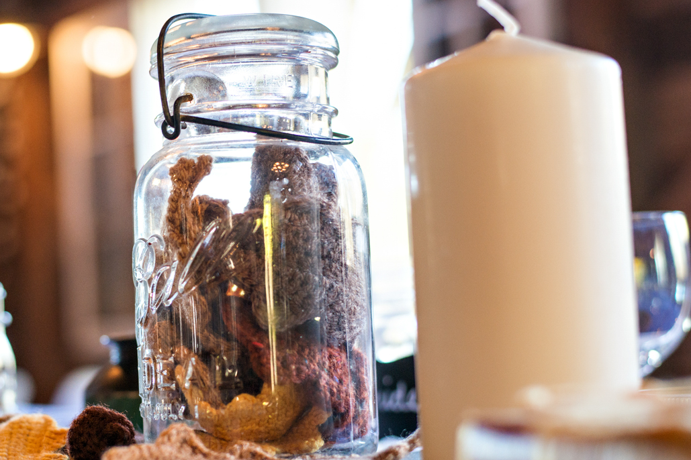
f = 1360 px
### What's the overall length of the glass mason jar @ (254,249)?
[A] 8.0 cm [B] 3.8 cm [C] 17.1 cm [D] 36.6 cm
[C] 17.1 cm

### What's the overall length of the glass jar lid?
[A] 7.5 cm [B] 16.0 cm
[A] 7.5 cm

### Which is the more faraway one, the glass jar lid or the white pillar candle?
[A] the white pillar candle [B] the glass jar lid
[B] the glass jar lid

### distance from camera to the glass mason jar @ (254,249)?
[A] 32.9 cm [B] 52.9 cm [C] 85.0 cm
[B] 52.9 cm

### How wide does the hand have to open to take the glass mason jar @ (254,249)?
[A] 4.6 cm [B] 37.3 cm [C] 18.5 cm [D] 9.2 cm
[D] 9.2 cm

